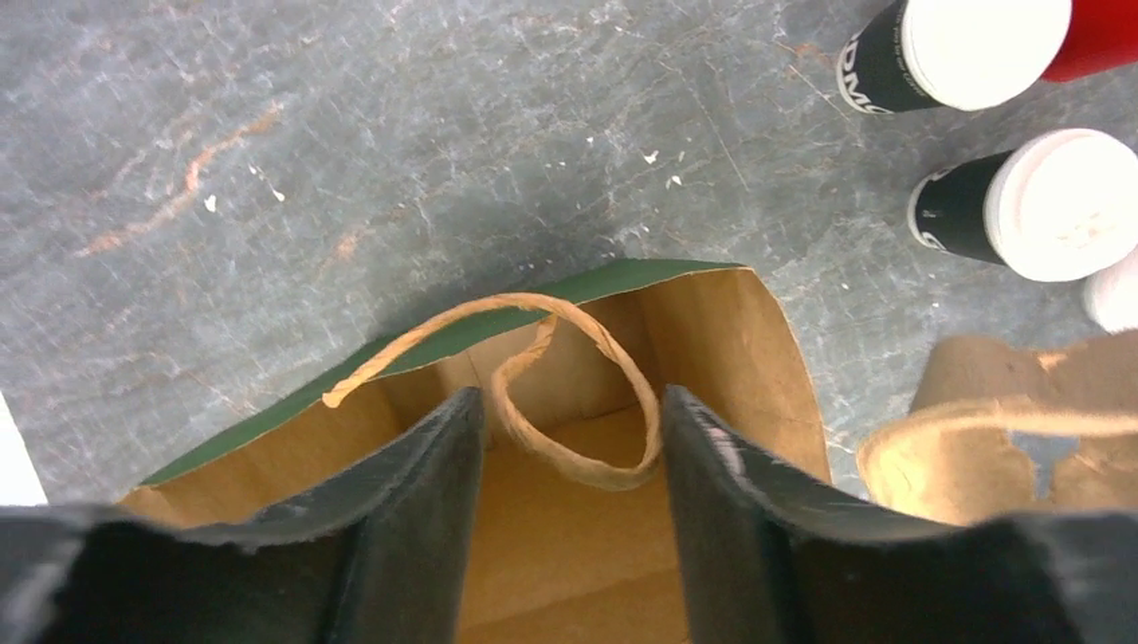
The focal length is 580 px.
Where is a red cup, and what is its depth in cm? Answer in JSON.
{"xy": [1101, 46], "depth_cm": 38.1}
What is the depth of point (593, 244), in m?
0.435
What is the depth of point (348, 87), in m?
0.401
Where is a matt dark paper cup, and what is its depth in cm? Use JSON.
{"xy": [946, 52], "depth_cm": 31.8}
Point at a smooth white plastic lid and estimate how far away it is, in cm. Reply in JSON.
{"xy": [981, 46], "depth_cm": 31.6}
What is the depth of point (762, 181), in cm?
43.6
